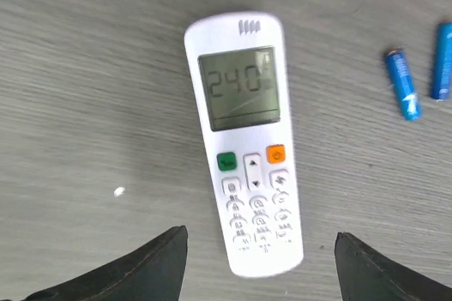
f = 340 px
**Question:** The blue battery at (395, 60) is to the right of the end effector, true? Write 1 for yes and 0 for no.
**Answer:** 1

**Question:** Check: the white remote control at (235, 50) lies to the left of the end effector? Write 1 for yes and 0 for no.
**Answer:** 1

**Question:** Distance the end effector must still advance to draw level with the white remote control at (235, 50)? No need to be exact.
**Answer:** ~3 inches

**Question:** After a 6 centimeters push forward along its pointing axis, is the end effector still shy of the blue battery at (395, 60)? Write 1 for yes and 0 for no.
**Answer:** 1

